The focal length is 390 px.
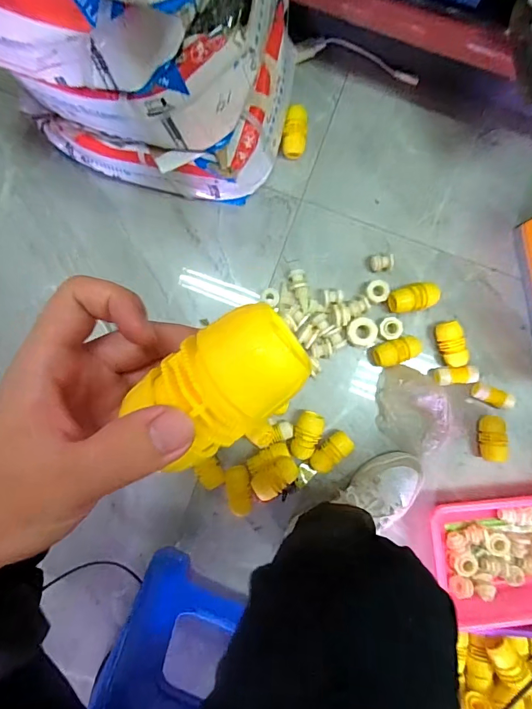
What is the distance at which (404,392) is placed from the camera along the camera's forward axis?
0.70 m

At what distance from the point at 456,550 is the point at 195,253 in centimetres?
69.7

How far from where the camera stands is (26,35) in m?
0.40

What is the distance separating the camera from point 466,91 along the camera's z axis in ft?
2.25

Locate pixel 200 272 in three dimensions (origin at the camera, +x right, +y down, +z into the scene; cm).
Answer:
(-12.0, -14.9, 72.0)

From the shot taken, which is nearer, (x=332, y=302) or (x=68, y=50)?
(x=68, y=50)

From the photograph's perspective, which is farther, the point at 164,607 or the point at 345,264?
the point at 345,264

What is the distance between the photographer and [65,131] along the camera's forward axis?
63.2cm

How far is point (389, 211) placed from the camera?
2.350ft

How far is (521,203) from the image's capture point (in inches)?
28.29

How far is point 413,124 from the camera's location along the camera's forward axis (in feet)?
2.30

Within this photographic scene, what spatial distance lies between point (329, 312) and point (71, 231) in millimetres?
493

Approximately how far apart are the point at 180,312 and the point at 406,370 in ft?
1.38

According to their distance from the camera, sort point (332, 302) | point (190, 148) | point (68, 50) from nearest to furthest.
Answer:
point (68, 50)
point (190, 148)
point (332, 302)

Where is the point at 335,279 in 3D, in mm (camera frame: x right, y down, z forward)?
(129, -140, 734)

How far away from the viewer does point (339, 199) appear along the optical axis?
723 mm

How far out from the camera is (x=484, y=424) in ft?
2.28

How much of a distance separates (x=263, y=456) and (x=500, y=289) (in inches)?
20.72

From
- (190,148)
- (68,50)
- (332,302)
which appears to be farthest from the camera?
(332,302)

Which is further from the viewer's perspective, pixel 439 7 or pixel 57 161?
pixel 57 161

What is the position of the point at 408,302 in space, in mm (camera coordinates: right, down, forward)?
(246, -90, 681)

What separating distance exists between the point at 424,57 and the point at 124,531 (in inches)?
38.37

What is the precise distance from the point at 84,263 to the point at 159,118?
31.5cm
